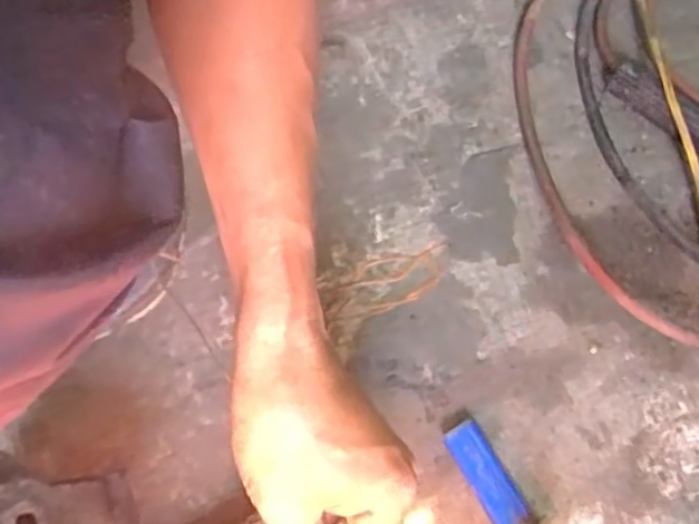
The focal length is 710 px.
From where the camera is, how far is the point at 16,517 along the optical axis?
37.4 cm

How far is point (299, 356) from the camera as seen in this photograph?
33.1 cm

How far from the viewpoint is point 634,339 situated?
0.471 m

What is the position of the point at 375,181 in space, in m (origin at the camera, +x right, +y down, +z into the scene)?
(0.022, -0.062, 0.538)

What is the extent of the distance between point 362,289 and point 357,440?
0.188 metres

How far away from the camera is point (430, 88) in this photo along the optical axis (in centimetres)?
56.9

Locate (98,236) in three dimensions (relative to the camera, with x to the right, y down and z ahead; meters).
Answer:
(-0.053, -0.006, 0.165)

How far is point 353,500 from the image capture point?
33.0cm

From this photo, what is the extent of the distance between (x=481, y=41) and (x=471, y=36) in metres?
0.011

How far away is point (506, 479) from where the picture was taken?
441 mm

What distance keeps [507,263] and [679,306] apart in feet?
0.417

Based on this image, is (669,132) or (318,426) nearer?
(318,426)

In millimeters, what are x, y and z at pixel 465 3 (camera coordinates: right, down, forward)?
(103, -226, 603)

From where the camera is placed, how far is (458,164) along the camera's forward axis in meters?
0.540

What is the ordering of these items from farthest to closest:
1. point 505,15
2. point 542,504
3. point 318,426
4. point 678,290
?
point 505,15 → point 678,290 → point 542,504 → point 318,426

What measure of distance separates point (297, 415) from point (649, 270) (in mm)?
299

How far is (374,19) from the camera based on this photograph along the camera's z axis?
23.60 inches

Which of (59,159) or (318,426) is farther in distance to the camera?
(318,426)

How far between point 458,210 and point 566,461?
193 millimetres

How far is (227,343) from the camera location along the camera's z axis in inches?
19.67

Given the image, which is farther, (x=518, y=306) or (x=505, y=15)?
(x=505, y=15)

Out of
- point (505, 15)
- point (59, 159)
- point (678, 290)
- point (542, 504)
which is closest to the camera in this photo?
point (59, 159)

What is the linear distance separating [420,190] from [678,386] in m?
0.231
